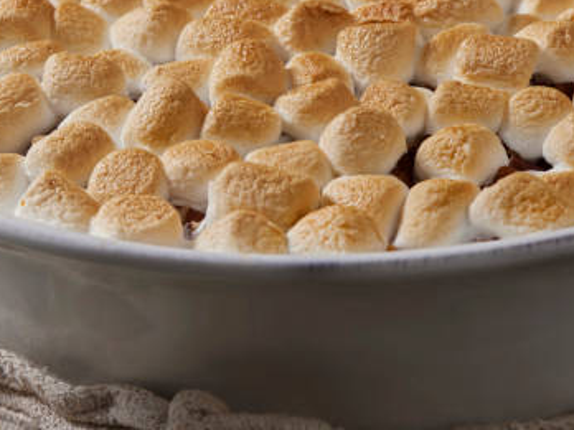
[request] Not the pixel distance, the real one: how far is the toasted marshmallow at [522, 208] from pixel [51, 102] (metres)?
[reply] 0.111 m.
[request] Nearer to camera: pixel [216, 43], or pixel [390, 287]?
[reply] Pixel [390, 287].
[request] How far from pixel [205, 185] is the marshmallow at [261, 193] (metres)?
[reply] 0.015 m.
[request] From the camera, how far is the marshmallow at [261, 193] (metres)?
[reply] 0.402 m.
[request] i need the depth for the toasted marshmallow at [522, 208]
Measure in metres.
[reply] 0.393 m.
[request] Pixel [205, 185] — depth (metres)?
[reply] 0.411 m.
